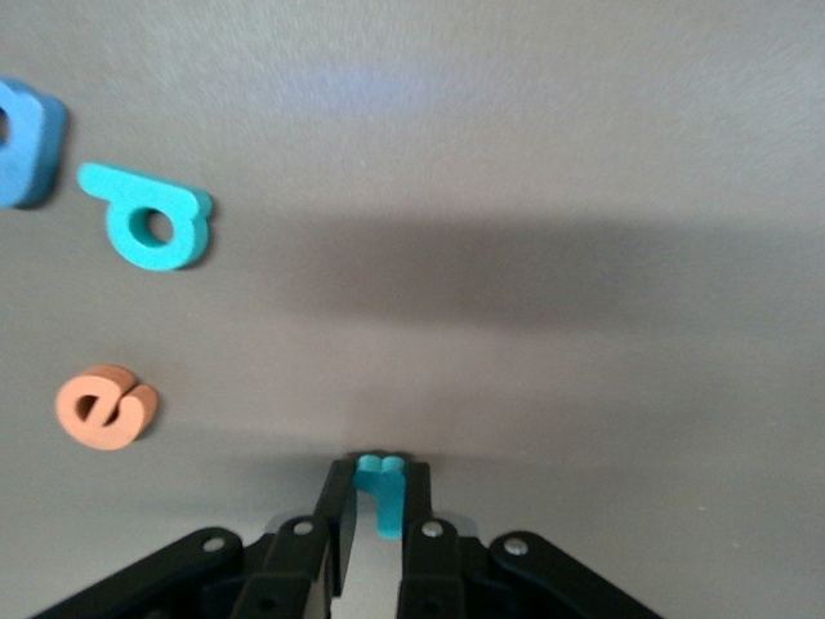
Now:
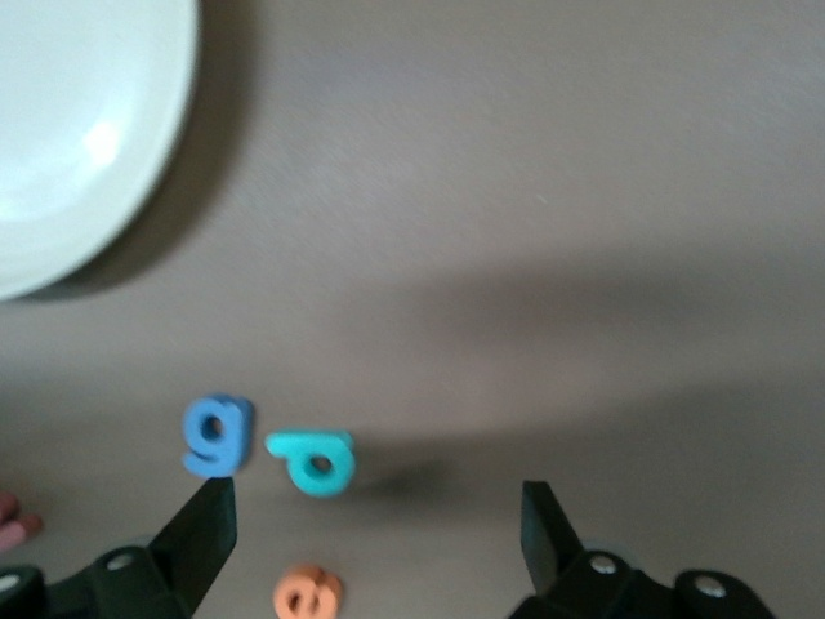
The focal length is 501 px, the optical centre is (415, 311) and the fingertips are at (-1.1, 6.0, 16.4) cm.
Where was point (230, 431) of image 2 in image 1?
[20, 136]
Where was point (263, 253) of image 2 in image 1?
out of view
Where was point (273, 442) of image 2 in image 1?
[91, 175]
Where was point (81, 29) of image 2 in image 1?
out of view
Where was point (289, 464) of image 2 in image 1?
[109, 213]
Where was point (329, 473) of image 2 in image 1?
[166, 243]
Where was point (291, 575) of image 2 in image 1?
[92, 377]
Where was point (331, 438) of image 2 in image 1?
[181, 193]
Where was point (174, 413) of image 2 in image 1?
out of view
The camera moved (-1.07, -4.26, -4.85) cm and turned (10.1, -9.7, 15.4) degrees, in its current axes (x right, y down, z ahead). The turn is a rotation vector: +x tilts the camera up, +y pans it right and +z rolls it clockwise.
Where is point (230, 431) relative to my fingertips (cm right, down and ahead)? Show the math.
Match in image 1: (20, 136)
Lens distortion: small
Without the rotation = (20, 136) rotated by (-10.1, 9.7, -15.4) degrees = (133, 327)
Shift in y = 327 - 431 = -104 px
Pixels from centre = 327 - 311 = 16 px
Depth = (focal length * move down - pixels from centre * move ahead) / shift = (501 * (-4.26) - 16 * (-4.85)) / (-104) = (-2134.26 - (-77.6)) / (-104) = -2056.66 / (-104) = 19.8 cm
Right of the camera: about -7.4 cm
Down from the camera: about 4.8 cm
From the fingertips = (right, down, depth) - fingertips = (-7.4, 4.8, 19.8) - (-1.1, 6.0, 16.4) = (-6.3, -1.2, 3.4) cm
Between the fingers? no
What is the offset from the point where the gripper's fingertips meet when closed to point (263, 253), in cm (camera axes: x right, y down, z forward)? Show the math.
Match in image 1: out of view, so can't triangulate
Estimated depth: about 19.0 cm
Right of the camera = (x - centre x) * depth / focal length = (263 - 415) * 19.0 / 501 = -5.8 cm
Down from the camera = (y - centre y) * depth / focal length = (253 - 311) * 19.0 / 501 = -2.2 cm
From the fingertips = (right, down, depth) - fingertips = (-5.8, -2.2, 19.0) - (-1.1, 6.0, 16.4) = (-4.7, -8.2, 2.6) cm
Between the fingers? no
